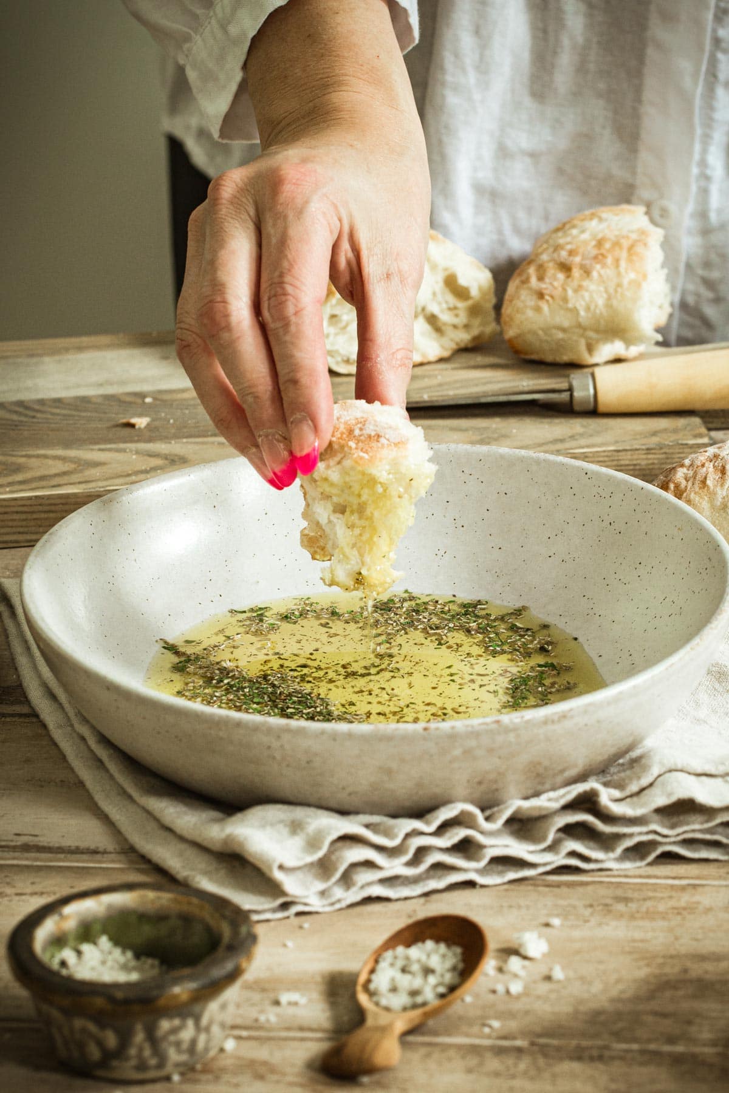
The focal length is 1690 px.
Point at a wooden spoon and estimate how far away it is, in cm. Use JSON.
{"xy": [393, 1022], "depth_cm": 38.1}
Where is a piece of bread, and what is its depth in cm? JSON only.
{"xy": [365, 495], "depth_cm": 52.2}
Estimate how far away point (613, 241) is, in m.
0.781
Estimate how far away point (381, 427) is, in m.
0.517
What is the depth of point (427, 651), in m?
0.544
